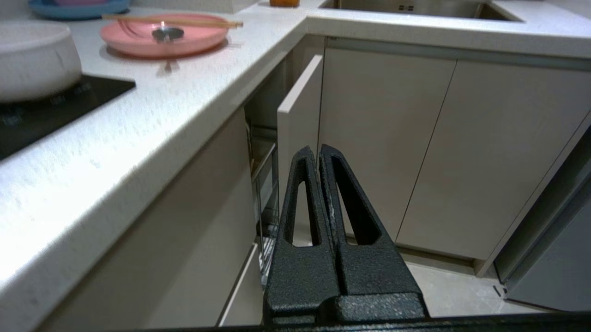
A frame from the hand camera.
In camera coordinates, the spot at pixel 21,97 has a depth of 28 cm.
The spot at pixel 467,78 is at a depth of 71 cm.
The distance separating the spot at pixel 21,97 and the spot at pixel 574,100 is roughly 97 cm.
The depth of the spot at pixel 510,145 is 78 cm.
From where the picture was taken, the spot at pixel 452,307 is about 101 cm away.
